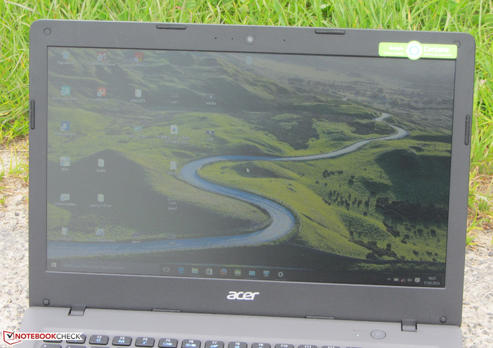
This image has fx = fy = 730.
the green sticker on bezel at (417, 50) camera distance: 0.554 metres
point-to-point distance the green sticker on bezel at (417, 50)–the acer logo at (242, 295): 0.232 metres
the laptop screen lid distance to camera: 0.568 metres
the acer logo depth: 0.572 metres
